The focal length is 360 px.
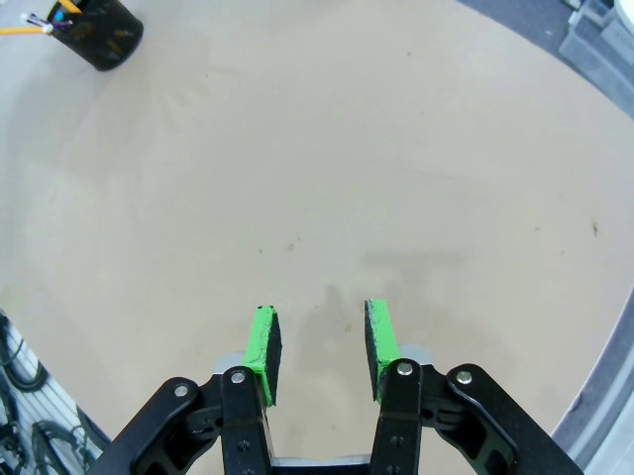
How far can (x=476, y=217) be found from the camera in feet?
0.911

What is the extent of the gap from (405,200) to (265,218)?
0.118 meters

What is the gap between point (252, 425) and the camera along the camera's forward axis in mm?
82

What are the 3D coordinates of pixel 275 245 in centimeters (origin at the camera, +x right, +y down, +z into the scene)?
(-3.5, 0.1, 29.9)

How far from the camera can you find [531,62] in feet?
0.908

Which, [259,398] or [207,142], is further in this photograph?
[207,142]

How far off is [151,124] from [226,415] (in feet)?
1.073

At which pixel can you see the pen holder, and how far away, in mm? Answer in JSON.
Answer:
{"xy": [99, 34], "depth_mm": 284}

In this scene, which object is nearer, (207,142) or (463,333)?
(463,333)

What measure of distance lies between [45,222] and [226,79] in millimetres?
272

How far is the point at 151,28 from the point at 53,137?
18.0cm

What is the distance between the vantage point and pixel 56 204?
33.9 cm

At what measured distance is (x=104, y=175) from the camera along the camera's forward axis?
1.083ft

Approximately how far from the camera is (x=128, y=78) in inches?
13.23

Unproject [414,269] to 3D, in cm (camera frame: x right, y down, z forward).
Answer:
(7.8, 2.0, 28.2)

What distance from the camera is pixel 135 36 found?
0.330 meters

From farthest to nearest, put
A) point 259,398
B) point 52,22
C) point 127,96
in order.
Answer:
point 127,96 → point 52,22 → point 259,398

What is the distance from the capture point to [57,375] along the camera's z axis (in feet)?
1.068
